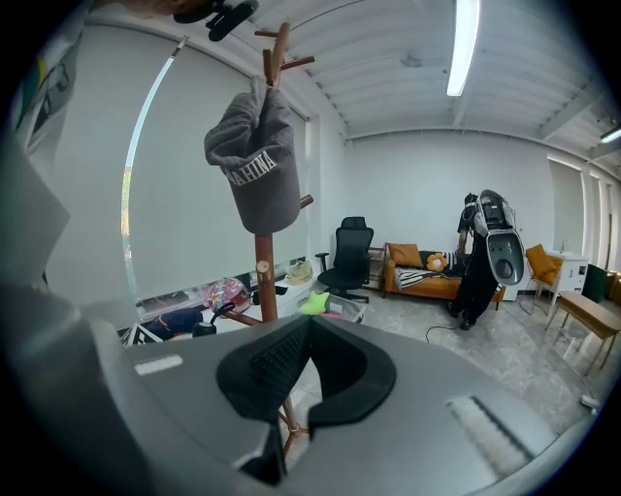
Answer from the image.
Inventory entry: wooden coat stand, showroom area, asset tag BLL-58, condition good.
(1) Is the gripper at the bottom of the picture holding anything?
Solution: No, the gripper doesn't appear to be holding anything.
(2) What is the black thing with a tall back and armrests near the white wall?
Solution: An office chair
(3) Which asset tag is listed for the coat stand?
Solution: BLL-58
(4) Of point (315, 293) and the grey cap at pixel (255, 175), which sits deeper in the scene?
Solution: point (315, 293)
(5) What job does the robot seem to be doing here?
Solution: Handling hats at a coat rack
